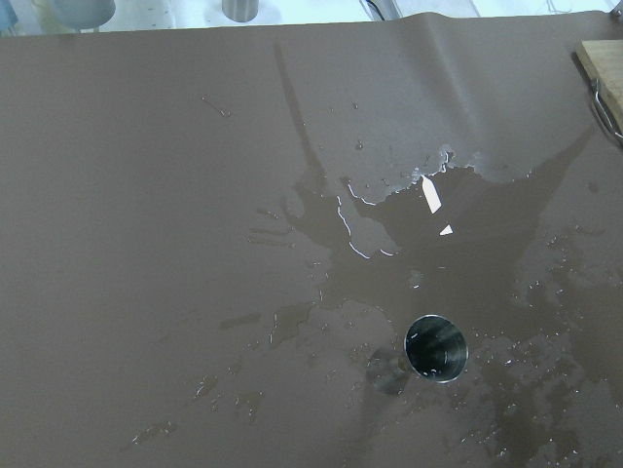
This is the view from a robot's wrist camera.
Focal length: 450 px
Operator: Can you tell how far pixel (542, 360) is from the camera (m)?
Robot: About 0.451 meters.
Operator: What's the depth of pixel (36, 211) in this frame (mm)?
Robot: About 433 millimeters.
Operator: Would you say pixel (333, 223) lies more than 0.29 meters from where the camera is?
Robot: Yes.
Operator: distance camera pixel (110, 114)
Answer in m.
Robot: About 0.487 meters.
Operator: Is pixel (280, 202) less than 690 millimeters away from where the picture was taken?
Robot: Yes.
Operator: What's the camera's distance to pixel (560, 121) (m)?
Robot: About 0.585 meters.
